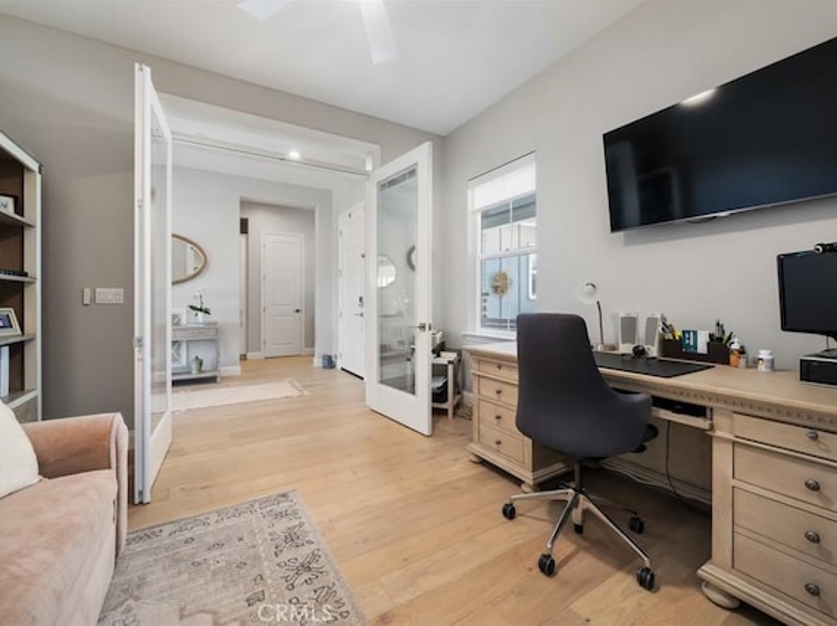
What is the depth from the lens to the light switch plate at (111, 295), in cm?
257.8
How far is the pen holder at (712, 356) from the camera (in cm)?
185.4
